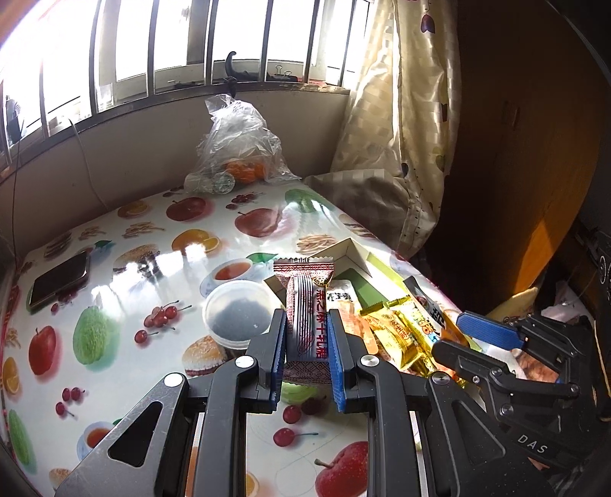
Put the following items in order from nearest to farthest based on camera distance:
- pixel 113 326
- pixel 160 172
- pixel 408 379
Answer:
pixel 408 379, pixel 113 326, pixel 160 172

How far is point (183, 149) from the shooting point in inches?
18.07

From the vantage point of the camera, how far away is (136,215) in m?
0.38

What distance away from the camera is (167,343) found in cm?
22.1

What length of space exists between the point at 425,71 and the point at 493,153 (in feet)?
1.27

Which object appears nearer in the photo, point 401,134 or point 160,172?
point 160,172

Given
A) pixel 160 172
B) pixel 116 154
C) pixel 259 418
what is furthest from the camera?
pixel 160 172

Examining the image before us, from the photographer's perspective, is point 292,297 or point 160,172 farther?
point 160,172

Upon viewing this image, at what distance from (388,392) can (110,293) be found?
14.10 inches

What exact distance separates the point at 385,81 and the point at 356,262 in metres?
0.60

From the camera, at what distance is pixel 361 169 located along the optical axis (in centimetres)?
64.9

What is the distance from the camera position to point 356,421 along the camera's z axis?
186 mm

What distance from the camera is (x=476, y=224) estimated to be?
73.2 cm

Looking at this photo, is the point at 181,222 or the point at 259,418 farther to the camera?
the point at 181,222

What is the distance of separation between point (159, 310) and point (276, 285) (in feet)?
0.50

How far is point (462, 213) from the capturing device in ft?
2.52

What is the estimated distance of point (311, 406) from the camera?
196 millimetres

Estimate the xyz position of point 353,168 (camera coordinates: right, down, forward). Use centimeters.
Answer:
(15.5, -28.0, 69.5)

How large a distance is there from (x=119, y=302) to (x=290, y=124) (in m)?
0.59

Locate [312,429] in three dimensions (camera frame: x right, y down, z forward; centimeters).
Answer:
(0.8, 16.3, 17.8)

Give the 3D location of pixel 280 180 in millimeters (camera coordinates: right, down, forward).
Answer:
(-49, -156, 463)

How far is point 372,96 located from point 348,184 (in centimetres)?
30.1

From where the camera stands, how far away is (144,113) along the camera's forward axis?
1.148 ft
